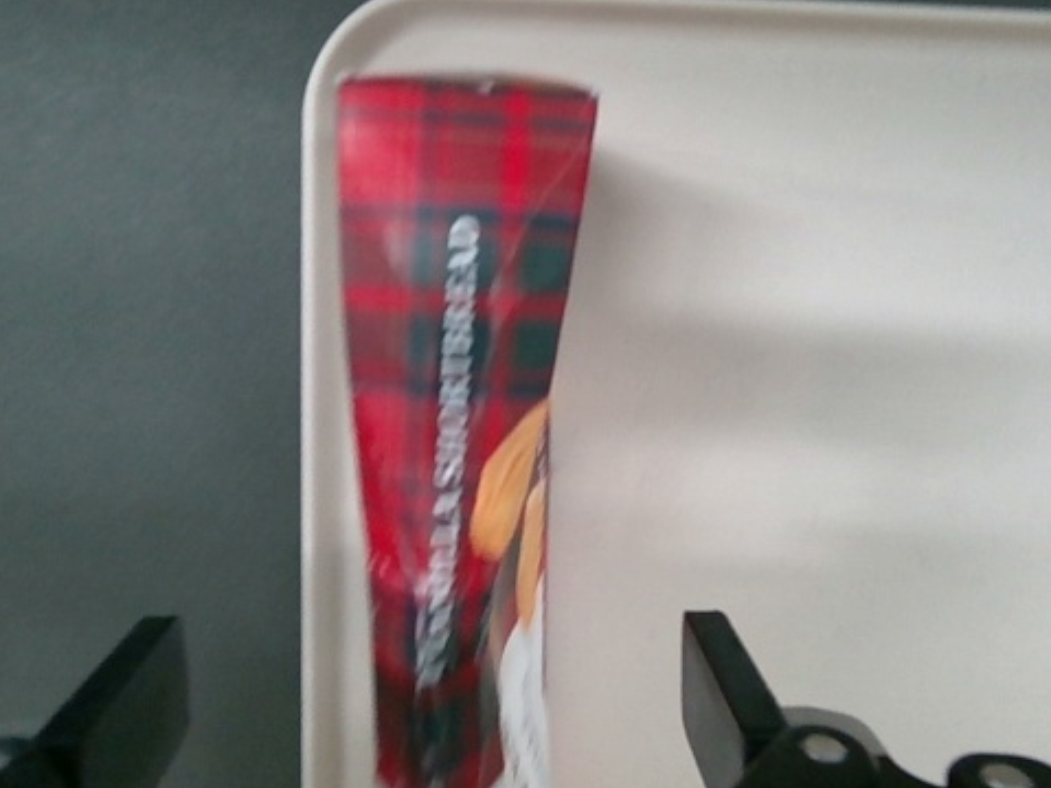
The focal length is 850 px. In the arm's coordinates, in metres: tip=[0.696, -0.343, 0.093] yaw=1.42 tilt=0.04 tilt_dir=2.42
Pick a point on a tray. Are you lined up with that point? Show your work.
Tray: pixel (883, 361)
Where the gripper would land: (428, 622)
Gap right in the image ≈ 0.126 m
Gap up in the image ≈ 0.036 m
Image right, in the arm's axes = (cos(yaw), sin(yaw)) = (cos(1.42), sin(1.42)) = (0.150, 0.989)
Image up, in the arm's axes = (-sin(yaw), cos(yaw)) = (-0.989, 0.150)
Move = gap right * image right + gap up * image up = 0.126 * (0.150, 0.989) + 0.036 * (-0.989, 0.150) = (-0.017, 0.130) m
Target = tip + move = (0.696, -0.343) + (-0.017, 0.130) = (0.679, -0.213) m
Length of the move = sqrt((-0.017)^2 + 0.130^2) = 0.131 m
Lined up (within 0.02 m)? 0.131 >= 0.02, so no
